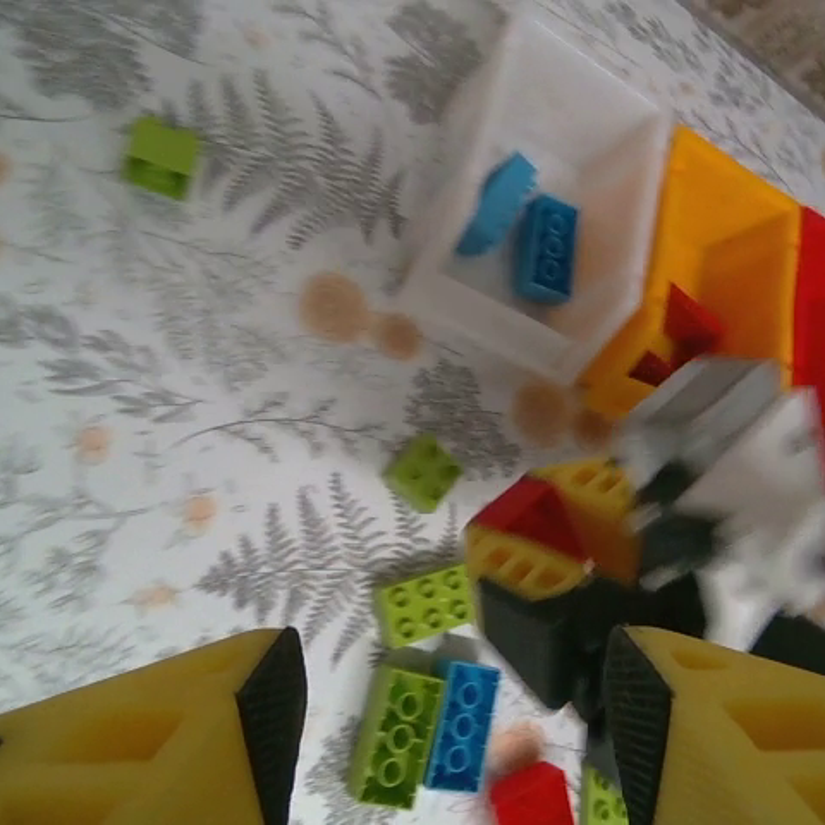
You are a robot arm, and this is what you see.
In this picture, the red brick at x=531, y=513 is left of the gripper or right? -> right
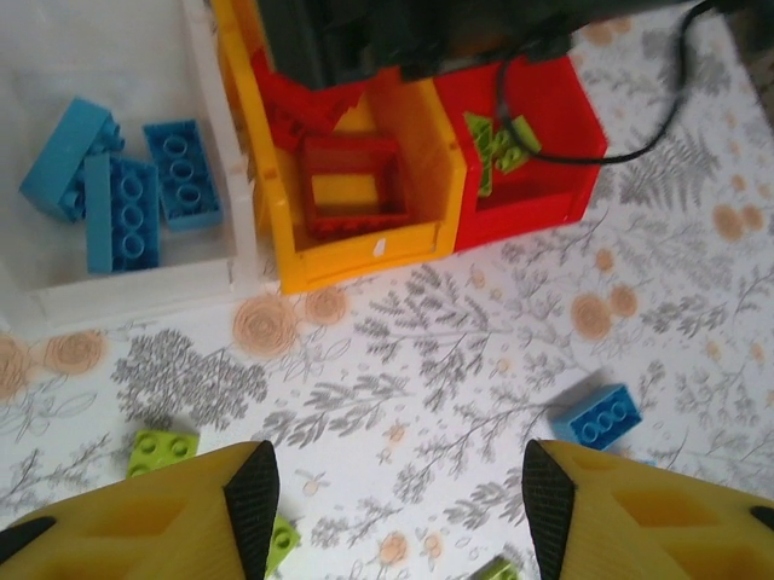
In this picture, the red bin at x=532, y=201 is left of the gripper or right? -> right
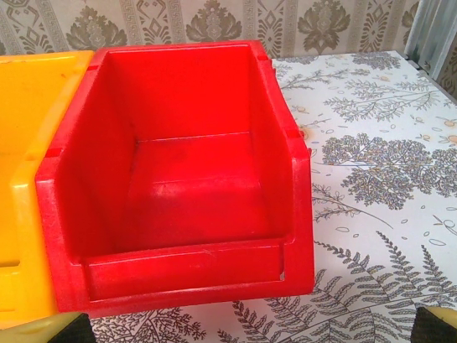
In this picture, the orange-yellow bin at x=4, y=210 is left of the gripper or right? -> left
